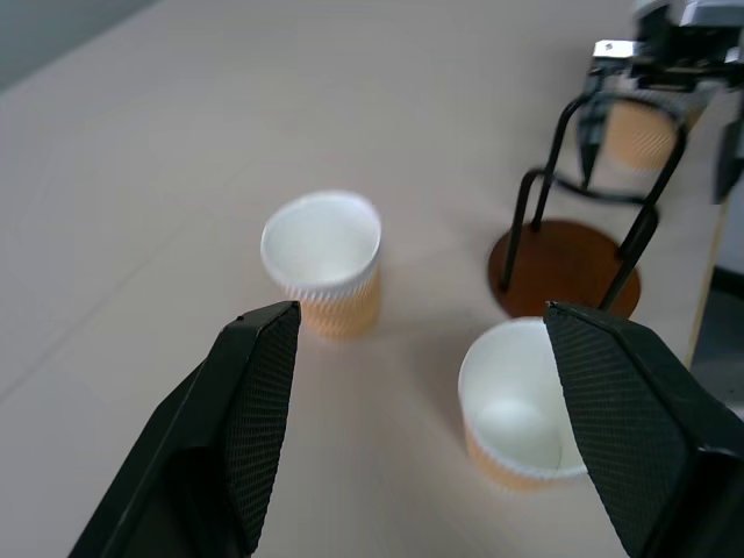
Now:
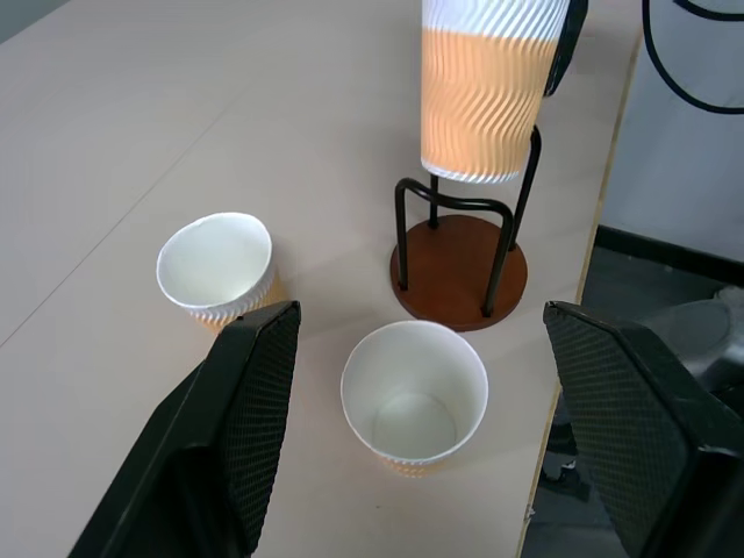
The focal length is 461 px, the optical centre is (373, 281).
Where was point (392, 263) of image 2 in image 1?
[491, 264]
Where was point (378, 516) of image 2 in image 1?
[469, 529]
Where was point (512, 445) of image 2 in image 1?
hidden
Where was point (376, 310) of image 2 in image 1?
[471, 310]
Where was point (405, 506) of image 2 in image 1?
[499, 522]
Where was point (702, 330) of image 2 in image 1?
out of view
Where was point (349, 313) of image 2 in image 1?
[444, 310]
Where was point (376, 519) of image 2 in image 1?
[467, 531]
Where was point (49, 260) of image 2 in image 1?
[144, 228]
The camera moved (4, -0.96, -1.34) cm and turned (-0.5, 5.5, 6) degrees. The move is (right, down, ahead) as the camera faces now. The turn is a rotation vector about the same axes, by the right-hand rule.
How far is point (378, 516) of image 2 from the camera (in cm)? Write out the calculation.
In image 1: (469, 529)
Lens distortion: small
Without the rotation = (469, 529) rotated by (0.5, -5.5, -6) degrees = (448, 511)
Parallax in x = 448 - 378 = 70 px
Pixels from centre = 448 - 373 = 75 px
Depth = (focal length * move right - pixels from centre * move ahead) / parallax = (461 * 4 - 75 * (-1.34)) / 70 = (1844 - (-100.5)) / 70 = 1944.5 / 70 = 27.8 cm
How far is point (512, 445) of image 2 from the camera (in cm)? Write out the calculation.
In image 1: hidden, so can't triangulate
Depth ~ 29.2 cm
